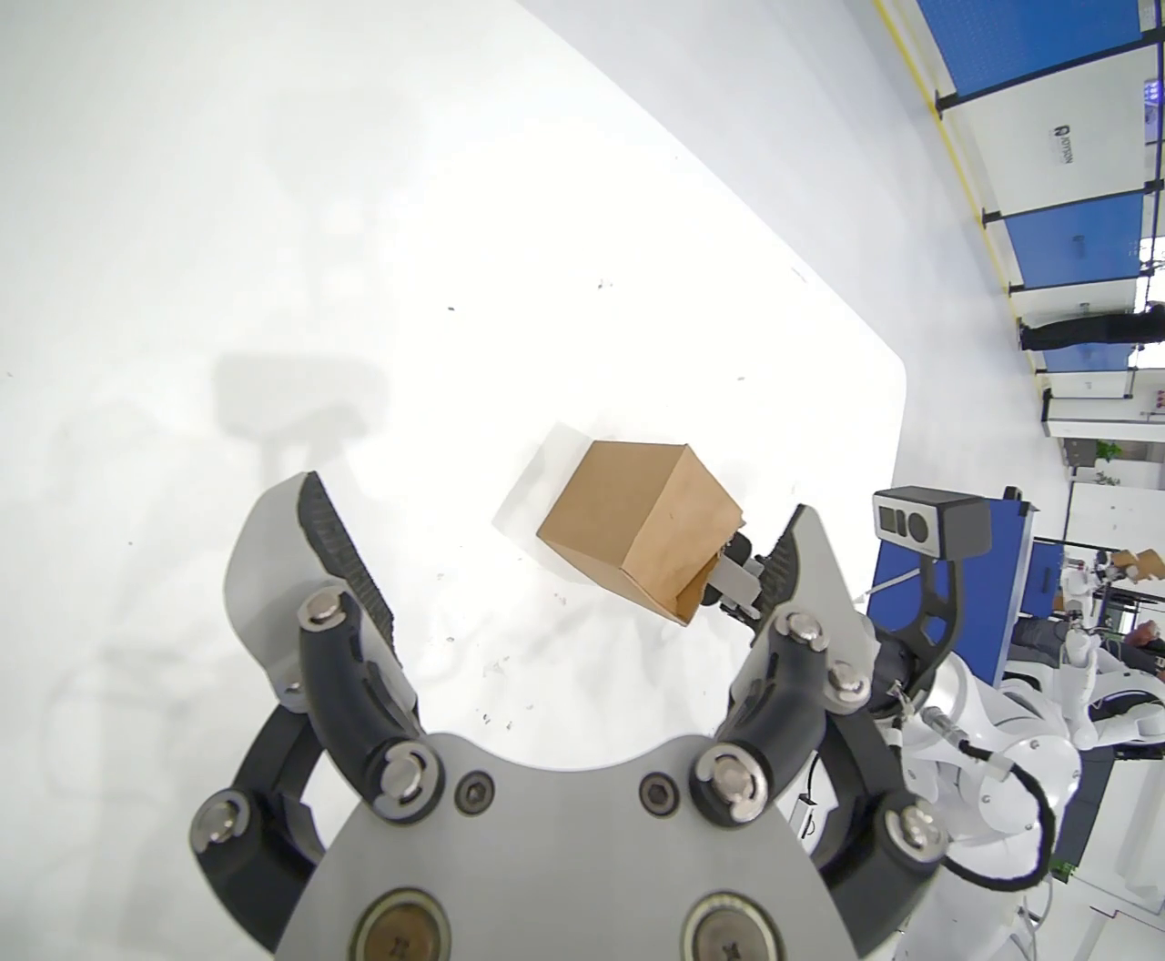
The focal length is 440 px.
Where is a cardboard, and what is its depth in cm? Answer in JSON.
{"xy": [641, 519], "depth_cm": 24.3}
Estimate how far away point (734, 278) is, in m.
0.378
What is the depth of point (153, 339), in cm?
15.9
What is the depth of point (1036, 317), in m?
3.789
